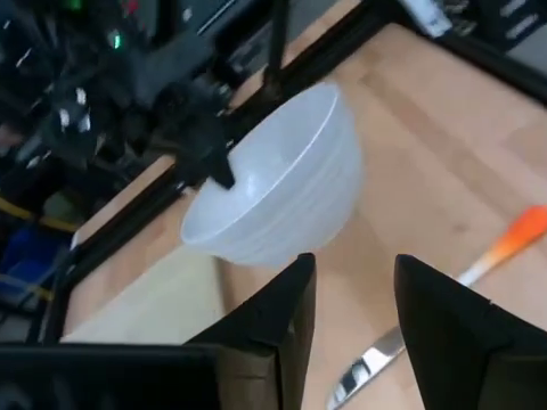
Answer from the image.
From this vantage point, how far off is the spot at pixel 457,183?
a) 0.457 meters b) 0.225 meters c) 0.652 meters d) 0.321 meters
d
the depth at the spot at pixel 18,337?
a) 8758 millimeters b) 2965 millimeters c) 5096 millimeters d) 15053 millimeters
b
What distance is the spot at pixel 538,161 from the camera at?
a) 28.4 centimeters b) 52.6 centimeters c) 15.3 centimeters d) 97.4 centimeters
a
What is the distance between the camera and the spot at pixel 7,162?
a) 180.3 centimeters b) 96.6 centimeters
a
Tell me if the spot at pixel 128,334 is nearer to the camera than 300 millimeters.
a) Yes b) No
b
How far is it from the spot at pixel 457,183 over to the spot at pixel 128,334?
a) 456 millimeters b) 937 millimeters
a
